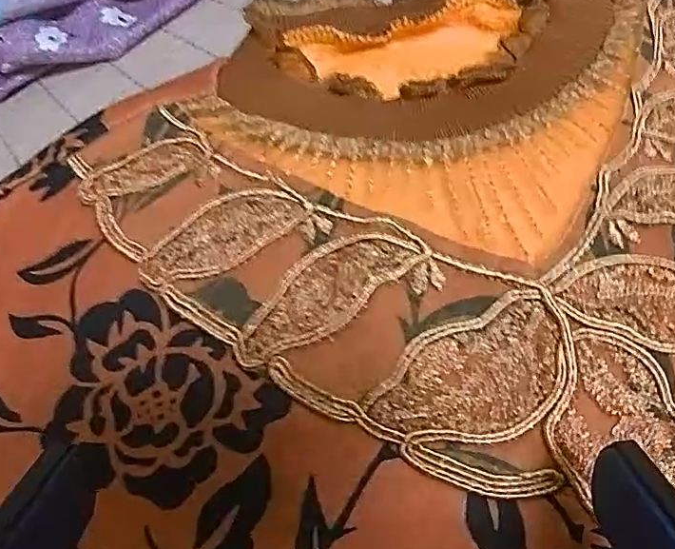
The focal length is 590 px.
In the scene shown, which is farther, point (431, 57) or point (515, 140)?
point (431, 57)

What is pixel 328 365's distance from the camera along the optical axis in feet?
0.462

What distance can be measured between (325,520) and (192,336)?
62mm

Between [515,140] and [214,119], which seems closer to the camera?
[515,140]

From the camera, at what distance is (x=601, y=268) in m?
0.140

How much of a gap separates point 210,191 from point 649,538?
0.509 ft

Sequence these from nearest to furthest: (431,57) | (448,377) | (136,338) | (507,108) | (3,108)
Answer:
(448,377)
(136,338)
(507,108)
(431,57)
(3,108)

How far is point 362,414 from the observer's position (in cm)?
13.2

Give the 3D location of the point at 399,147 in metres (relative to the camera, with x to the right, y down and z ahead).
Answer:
(0.019, -0.040, 0.179)

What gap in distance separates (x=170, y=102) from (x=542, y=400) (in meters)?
0.170

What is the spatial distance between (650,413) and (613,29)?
14.3cm

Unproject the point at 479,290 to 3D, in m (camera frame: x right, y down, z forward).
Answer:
(0.036, 0.004, 0.144)

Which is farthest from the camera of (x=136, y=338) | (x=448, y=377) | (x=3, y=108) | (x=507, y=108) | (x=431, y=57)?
(x=3, y=108)

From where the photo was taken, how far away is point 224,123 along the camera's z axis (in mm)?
201

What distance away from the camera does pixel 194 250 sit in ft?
0.560

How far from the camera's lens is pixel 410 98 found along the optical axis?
189 mm

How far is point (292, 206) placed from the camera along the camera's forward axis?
17.3cm

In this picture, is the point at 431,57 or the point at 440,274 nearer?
the point at 440,274

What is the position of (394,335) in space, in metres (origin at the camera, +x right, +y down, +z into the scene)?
(0.014, 0.015, 0.142)

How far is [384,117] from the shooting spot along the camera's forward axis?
7.36 inches

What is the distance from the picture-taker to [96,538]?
126 mm

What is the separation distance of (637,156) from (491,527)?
0.115 metres

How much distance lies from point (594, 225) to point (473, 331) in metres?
0.047
